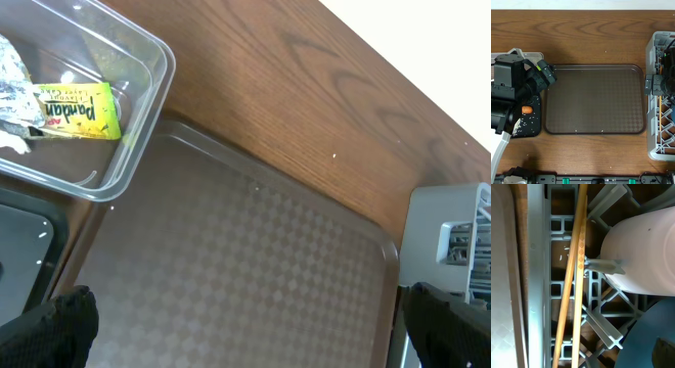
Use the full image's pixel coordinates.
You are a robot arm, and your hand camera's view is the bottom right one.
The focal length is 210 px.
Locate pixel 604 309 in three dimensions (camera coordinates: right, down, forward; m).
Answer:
(0.022, 0.037, 0.231)

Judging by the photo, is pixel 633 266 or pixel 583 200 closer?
pixel 633 266

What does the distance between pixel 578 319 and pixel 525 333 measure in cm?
6.3

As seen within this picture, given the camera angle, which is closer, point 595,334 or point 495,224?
point 495,224

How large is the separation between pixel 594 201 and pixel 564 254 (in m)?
0.07

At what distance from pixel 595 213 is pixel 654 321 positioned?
107 millimetres

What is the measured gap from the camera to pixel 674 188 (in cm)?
16.7

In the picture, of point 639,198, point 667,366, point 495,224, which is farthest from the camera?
point 639,198

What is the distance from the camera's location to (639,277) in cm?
14.8

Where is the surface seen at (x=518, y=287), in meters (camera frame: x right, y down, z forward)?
(-0.071, 0.012, 0.217)

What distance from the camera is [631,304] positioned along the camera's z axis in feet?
0.75

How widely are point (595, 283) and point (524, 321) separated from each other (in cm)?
8.7

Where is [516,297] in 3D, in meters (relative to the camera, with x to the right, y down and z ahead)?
(-0.073, 0.024, 0.218)

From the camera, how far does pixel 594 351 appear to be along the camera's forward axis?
0.794ft

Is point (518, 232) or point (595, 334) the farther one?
point (595, 334)

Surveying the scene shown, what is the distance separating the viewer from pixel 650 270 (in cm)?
13.6

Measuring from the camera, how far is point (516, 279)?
0.22m

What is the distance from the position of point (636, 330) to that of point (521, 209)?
16.4 centimetres

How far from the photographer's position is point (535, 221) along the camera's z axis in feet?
0.41

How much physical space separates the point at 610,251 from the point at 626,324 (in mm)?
92

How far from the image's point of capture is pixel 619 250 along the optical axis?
0.17 meters

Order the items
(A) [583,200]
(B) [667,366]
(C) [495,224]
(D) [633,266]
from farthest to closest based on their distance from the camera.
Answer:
(C) [495,224]
(A) [583,200]
(D) [633,266]
(B) [667,366]

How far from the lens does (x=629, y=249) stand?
151 millimetres
